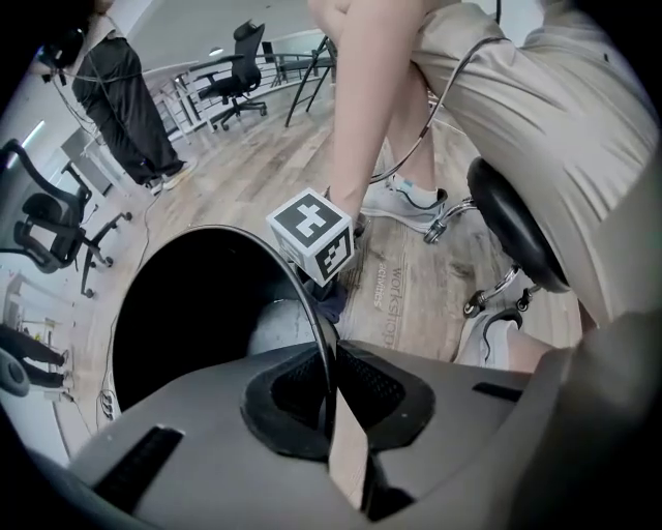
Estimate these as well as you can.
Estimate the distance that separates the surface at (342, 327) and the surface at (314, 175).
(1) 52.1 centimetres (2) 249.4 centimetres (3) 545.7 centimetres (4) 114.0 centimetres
(1)

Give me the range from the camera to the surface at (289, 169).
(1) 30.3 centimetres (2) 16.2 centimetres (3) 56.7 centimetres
(3)

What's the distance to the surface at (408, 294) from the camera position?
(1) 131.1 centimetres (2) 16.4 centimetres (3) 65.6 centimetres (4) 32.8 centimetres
(4)

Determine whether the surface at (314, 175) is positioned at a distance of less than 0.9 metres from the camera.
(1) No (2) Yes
(2)

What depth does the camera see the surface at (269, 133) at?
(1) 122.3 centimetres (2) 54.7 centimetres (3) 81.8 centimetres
(3)

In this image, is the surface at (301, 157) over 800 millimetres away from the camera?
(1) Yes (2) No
(2)

